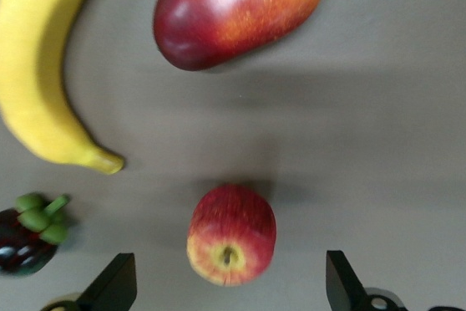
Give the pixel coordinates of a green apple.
There isn't a green apple in this view.
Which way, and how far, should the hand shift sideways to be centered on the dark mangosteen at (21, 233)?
17.9cm to the left
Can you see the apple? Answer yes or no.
yes
